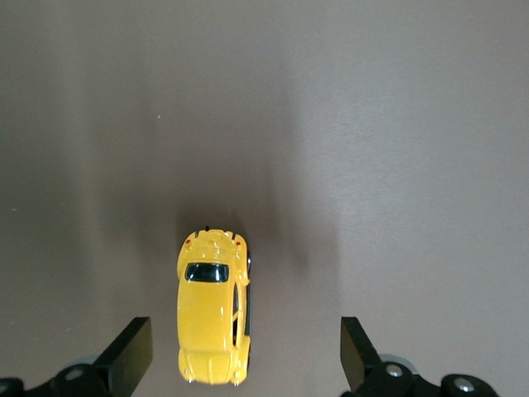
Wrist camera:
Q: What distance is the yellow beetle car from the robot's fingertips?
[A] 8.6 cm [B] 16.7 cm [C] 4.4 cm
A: C
